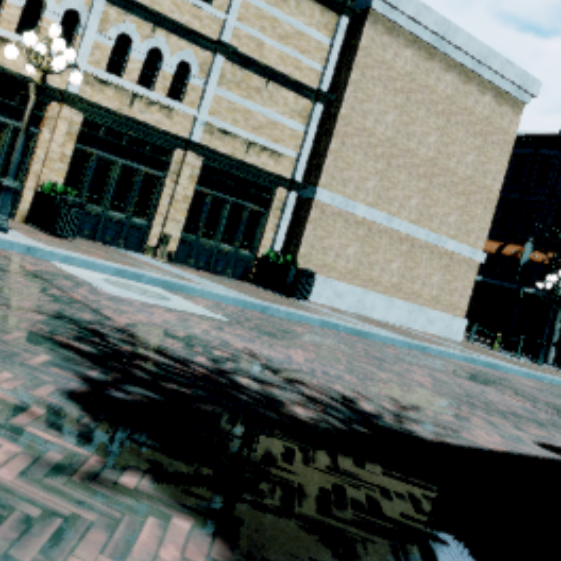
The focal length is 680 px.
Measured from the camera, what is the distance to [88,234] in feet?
56.5

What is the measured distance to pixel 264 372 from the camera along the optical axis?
6510 millimetres

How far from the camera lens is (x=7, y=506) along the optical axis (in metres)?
2.17

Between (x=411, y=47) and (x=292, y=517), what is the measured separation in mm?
22681

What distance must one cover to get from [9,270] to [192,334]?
2.29 meters

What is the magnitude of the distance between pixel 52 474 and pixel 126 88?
617 inches

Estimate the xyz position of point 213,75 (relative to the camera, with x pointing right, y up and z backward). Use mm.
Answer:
(-1853, 5692, -18314)

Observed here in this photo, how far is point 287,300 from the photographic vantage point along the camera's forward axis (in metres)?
18.5

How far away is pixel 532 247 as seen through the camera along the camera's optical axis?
45.9m

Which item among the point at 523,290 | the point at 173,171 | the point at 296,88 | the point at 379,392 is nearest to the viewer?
the point at 379,392

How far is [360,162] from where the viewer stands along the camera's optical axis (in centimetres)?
2306

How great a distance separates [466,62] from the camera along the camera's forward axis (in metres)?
25.3

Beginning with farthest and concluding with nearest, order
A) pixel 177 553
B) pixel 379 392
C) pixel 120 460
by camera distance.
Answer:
pixel 379 392
pixel 120 460
pixel 177 553

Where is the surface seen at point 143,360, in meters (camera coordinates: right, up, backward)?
(-1.06, -0.59, -5.18)

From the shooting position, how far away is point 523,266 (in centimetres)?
4576

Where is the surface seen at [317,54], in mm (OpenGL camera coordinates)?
(1069, 6963, -20805)

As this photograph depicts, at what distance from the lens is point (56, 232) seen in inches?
557

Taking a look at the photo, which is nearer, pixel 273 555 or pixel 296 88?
pixel 273 555

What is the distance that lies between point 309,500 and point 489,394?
890 centimetres

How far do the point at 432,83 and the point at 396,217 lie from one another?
190 inches

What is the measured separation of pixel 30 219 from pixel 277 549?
14175mm

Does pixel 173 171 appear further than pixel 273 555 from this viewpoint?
Yes

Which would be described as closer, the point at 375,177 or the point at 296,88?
the point at 296,88
